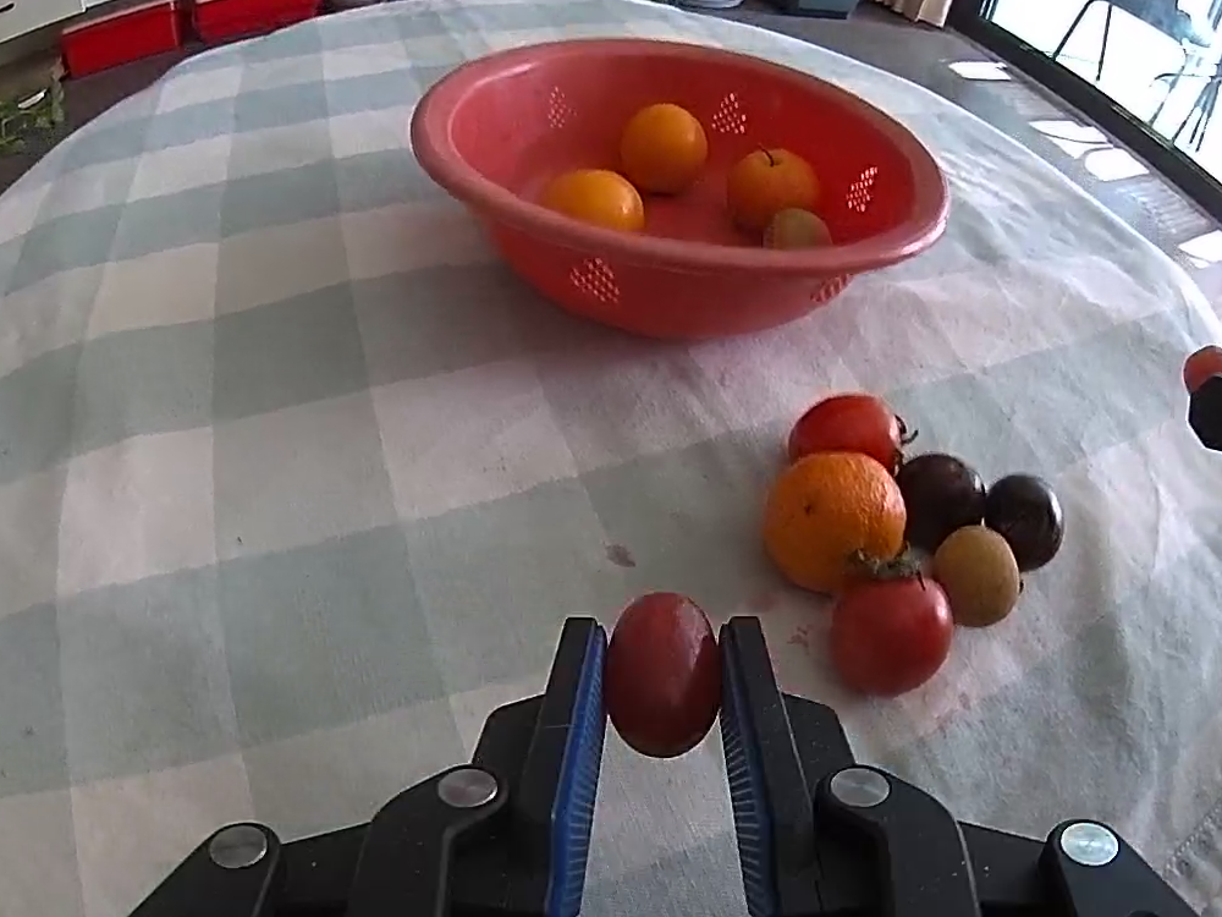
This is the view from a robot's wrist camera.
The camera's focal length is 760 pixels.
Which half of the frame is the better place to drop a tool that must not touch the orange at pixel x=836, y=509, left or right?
left
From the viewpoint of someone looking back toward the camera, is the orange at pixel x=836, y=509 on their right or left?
left
